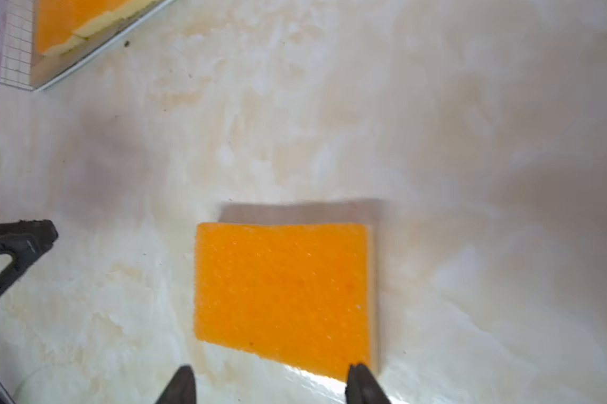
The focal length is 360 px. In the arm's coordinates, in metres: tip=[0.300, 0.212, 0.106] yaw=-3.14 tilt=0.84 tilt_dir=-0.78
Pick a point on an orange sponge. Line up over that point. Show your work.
Orange sponge: pixel (284, 281)
Where the gripper would land: (392, 307)
Offset right in the image ≈ -0.050 m
Offset up in the image ≈ 0.009 m
Image right, in the arm's axes = (cos(yaw), sin(yaw)) = (cos(-3.14), sin(-3.14)) = (-1.000, -0.002)
Image up, in the arm's axes = (-sin(yaw), cos(yaw)) = (0.002, -1.000)
Move = offset right · image right + offset up · image up = -0.050 · (-1.000, -0.002) + 0.009 · (0.002, -1.000) = (0.050, -0.009) m
Goal = tip + move = (0.300, 0.212) + (0.050, -0.009) = (0.350, 0.203) m
Length of the move = √(0.050² + (-0.009)²) = 0.051 m
Already lined up (within 0.02 m)? 0.051 ≥ 0.02, so no
